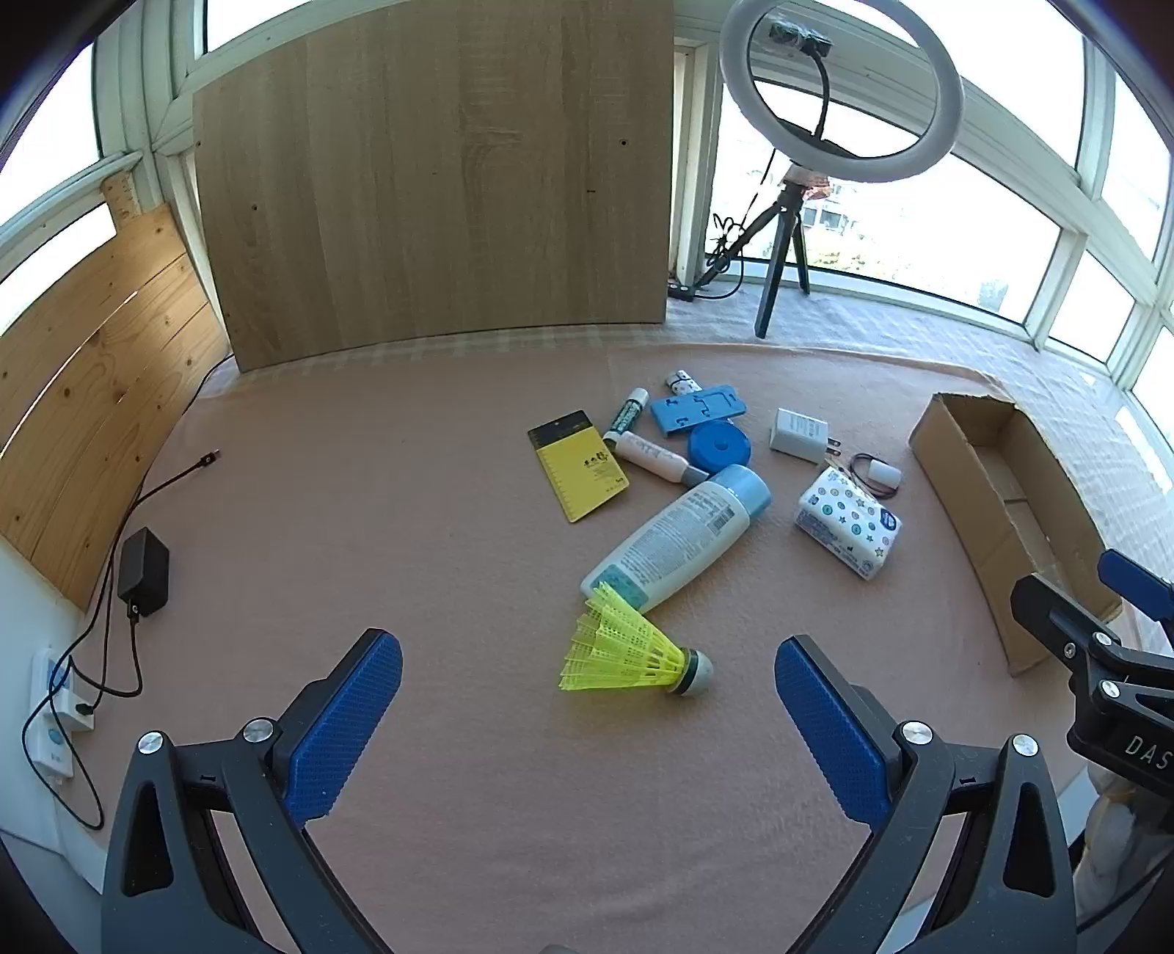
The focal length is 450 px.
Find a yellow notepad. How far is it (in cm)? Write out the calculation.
Position in the image: (580, 467)
Opposite edges: (547, 478), (608, 448)
Span in pixels = √((608 − 547)² + (478 − 448)²) = 68 px
Physical span ≈ 5.1 cm
Depth = focal length × physical span / span in pixels = 450 × 5.1 / 68 = 33.8 cm
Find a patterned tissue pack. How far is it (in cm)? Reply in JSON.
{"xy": [848, 523], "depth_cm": 27.8}
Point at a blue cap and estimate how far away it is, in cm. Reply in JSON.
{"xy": [742, 489], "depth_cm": 29.4}
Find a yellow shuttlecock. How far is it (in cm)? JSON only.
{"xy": [632, 654], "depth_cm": 21.0}
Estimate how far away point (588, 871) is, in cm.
17.6
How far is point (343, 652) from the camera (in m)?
0.248
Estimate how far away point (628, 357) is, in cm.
43.5
